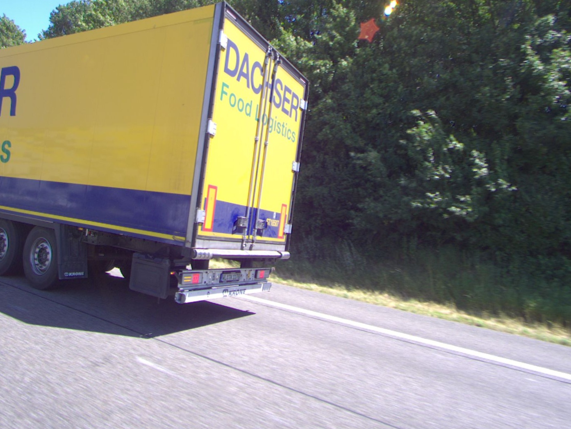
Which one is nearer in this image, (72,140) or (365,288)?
(72,140)

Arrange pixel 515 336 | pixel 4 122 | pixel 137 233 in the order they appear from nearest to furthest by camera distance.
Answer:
pixel 137 233 → pixel 4 122 → pixel 515 336

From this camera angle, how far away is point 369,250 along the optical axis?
48.9ft

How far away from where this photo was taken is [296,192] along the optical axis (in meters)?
5.23

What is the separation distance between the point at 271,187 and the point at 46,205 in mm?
4097

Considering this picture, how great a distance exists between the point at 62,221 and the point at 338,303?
6053 millimetres

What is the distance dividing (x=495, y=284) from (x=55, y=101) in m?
12.3

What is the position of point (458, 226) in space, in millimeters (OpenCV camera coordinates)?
(6007, 407, 14762)

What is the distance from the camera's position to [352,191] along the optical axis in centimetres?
1541

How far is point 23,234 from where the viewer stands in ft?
21.1

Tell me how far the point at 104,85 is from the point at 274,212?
3.18 m

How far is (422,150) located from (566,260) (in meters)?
4.99

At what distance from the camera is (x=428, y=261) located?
539 inches

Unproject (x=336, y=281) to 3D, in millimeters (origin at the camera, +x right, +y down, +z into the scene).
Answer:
(1600, 2047, 13007)

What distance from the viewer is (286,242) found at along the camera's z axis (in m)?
5.06

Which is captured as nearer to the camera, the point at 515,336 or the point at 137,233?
the point at 137,233

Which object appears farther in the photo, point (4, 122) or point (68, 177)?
point (4, 122)

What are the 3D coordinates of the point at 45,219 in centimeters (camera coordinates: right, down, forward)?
(-376, 6, 604)

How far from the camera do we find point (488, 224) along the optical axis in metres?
13.6

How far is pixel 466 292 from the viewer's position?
12039mm

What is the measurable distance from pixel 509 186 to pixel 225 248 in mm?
9999

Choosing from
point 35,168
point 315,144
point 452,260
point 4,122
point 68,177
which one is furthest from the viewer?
point 452,260

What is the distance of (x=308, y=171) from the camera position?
5412mm
